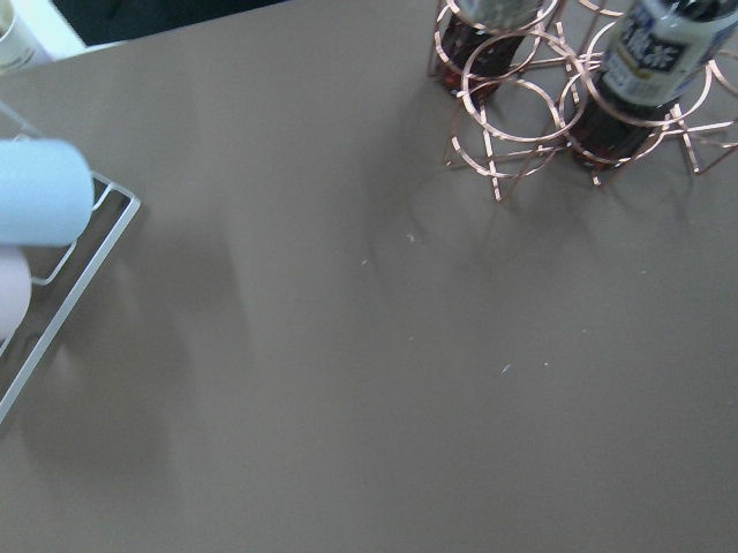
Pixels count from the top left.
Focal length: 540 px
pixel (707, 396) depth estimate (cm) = 42.5
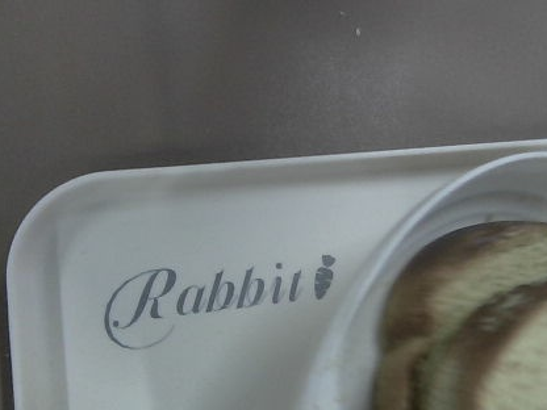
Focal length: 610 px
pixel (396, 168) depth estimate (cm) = 25.1
